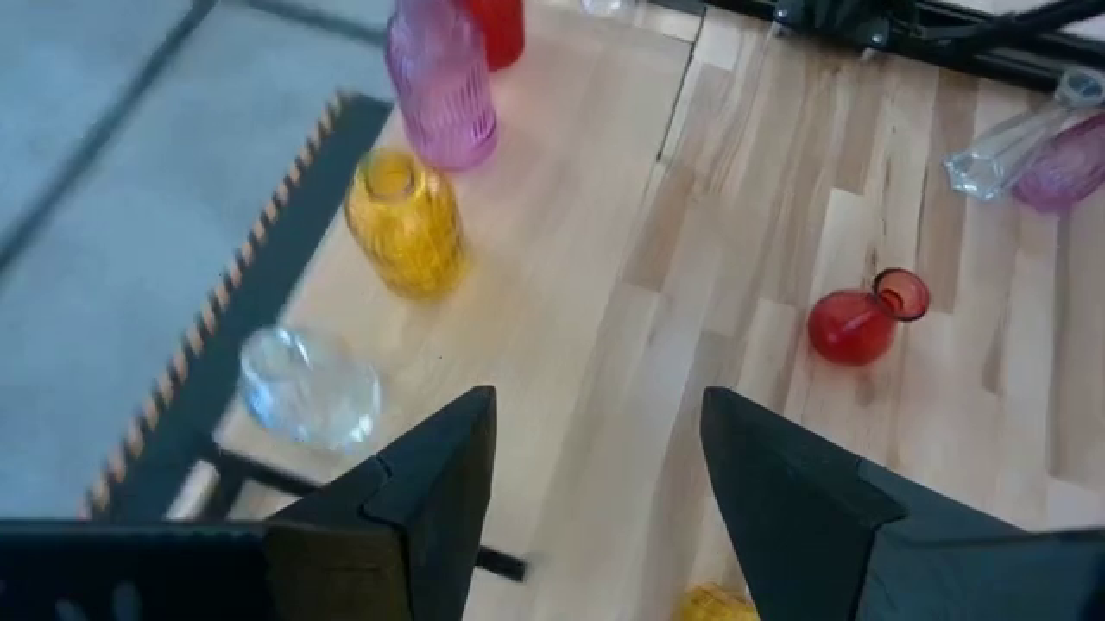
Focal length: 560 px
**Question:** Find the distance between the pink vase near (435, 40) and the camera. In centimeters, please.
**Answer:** about 31.9 centimeters

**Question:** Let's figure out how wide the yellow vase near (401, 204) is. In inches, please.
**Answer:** about 2.2 inches

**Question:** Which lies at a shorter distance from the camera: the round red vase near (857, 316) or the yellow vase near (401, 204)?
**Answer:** the yellow vase

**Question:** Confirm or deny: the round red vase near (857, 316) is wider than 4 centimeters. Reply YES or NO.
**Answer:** YES

